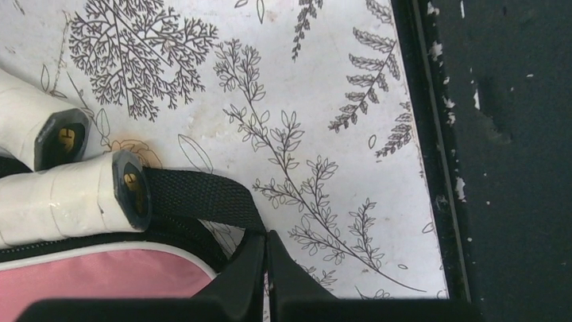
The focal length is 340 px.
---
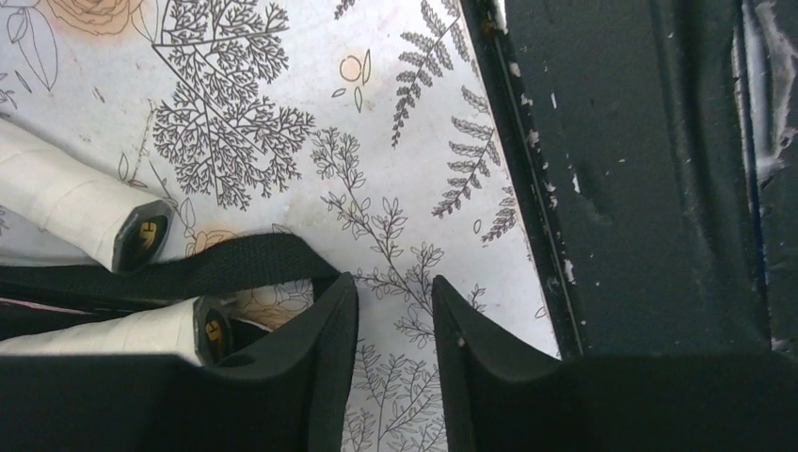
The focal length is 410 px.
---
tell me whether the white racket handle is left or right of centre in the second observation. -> Left.
